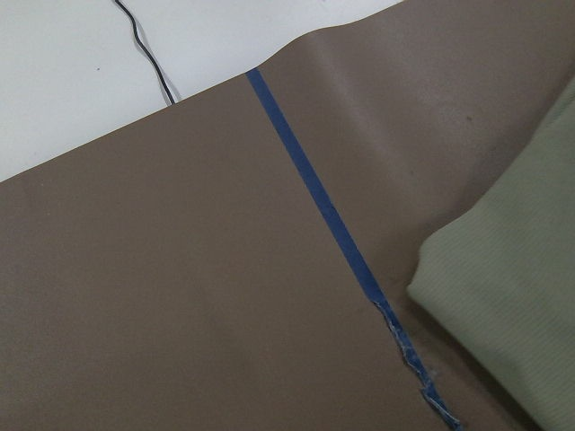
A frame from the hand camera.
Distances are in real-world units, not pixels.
**Question:** Tell me how far it is between the spot at pixel (423,347) and the spot at pixel (317,335). Reply in plain English.
**Answer:** Straight line: 65 millimeters.

**Question:** What's the range from the camera to the spot at pixel (152,353)? Reply in plain English.
**Answer:** It's roughly 273 millimeters from the lens.

**Question:** Could you estimate how far the spot at pixel (12,59) is from the camera? Reply in plain English.
**Answer:** Somewhere near 498 millimeters.

**Question:** For this image, determine the depth of the spot at pixel (423,347). Reply in plain English.
**Answer:** 257 millimeters, roughly.

**Question:** what is distance of the spot at pixel (317,335) to the camera
Reply in plain English.
**Answer:** That's 266 millimeters.

**Question:** Please tell me the depth of the spot at pixel (287,234) as seen from the camera. Reply in plain English.
**Answer:** It's 289 millimeters away.

**Question:** Where along the depth axis is the spot at pixel (450,353), counting from the camera? Reply in plain English.
**Answer:** Roughly 254 millimeters from the viewpoint.

